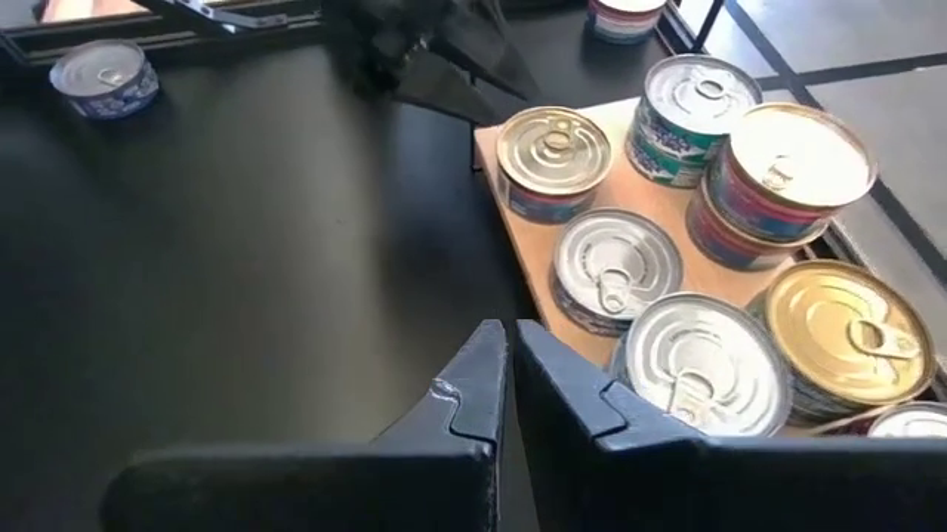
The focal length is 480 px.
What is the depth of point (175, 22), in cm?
50.8
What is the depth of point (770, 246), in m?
0.32
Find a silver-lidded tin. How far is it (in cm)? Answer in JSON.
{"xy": [699, 361], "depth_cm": 25.6}
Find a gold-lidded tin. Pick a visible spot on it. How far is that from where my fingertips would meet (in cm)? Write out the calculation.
Where the fingertips would meet: at (517, 345), depth ≈ 10.9 cm
Gold-lidded tin: at (554, 147), depth ≈ 35.7 cm
Ahead = object depth - fingertip depth = 35.7 - 10.9 = 24.8 cm
Right of the fingertips ≈ 5.1 cm
Down from the fingertips ≈ -10.5 cm
Total distance = √(ahead² + right² + down²) = √(24.8² + 5.1² + (-10.5)²) = 27.4 cm
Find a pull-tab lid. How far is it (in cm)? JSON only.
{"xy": [702, 93], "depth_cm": 35.8}
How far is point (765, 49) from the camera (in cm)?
179.8
